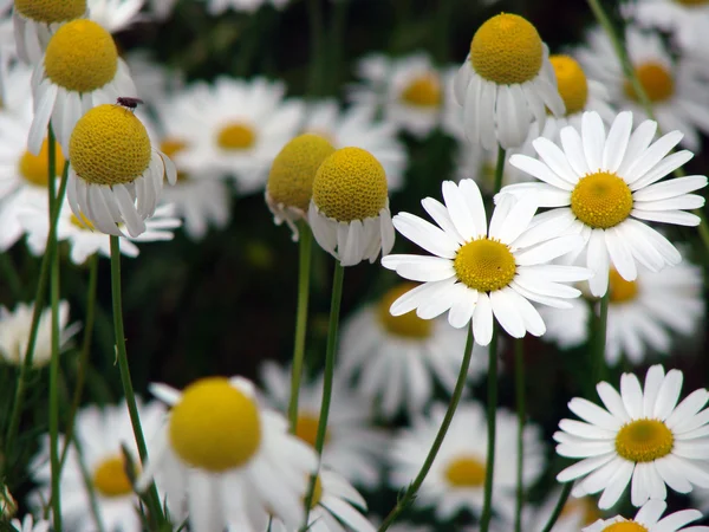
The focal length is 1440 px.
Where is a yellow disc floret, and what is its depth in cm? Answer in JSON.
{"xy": [215, 426], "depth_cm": 22.1}
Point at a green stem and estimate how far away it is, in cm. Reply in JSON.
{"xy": [125, 377], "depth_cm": 25.8}
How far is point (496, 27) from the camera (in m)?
0.29
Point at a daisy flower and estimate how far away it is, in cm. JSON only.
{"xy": [483, 265], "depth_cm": 27.5}
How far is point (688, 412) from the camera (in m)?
0.28
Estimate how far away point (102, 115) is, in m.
0.26
